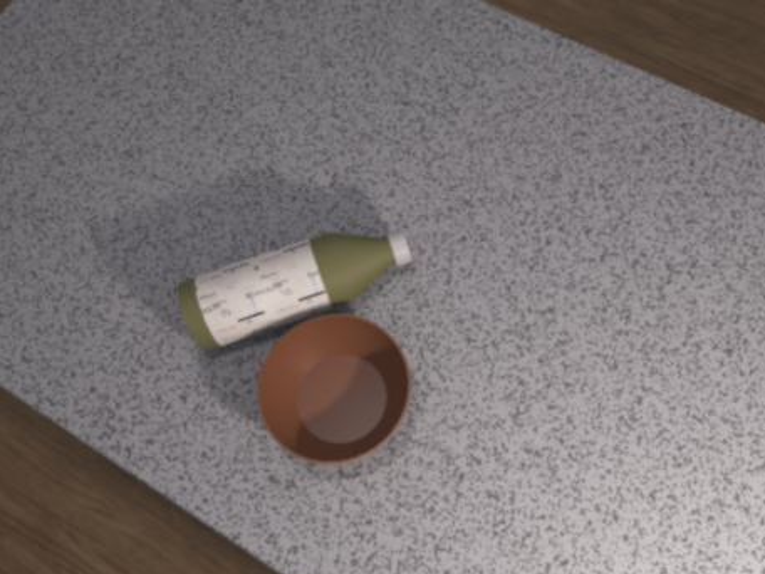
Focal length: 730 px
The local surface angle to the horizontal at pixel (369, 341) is 59 deg.
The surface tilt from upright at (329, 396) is 90 deg.
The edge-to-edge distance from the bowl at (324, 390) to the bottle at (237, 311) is 0.5 inches.
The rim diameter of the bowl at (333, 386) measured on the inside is 4.6 inches.
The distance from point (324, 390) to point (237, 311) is 3.8 inches.
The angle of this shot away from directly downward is 23 deg.
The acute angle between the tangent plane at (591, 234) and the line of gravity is 90 deg.
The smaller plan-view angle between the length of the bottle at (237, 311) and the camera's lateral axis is 18 deg.
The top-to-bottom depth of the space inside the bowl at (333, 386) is 1.5 inches.
